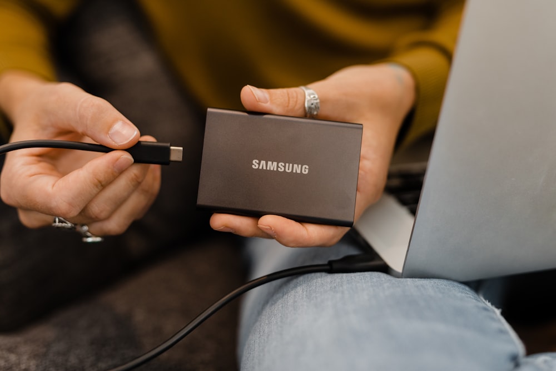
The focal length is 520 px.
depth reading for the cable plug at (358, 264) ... 28.7 cm
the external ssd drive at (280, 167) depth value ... 27.6 cm
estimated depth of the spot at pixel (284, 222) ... 27.1 cm
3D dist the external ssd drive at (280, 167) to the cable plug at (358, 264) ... 6.9 cm
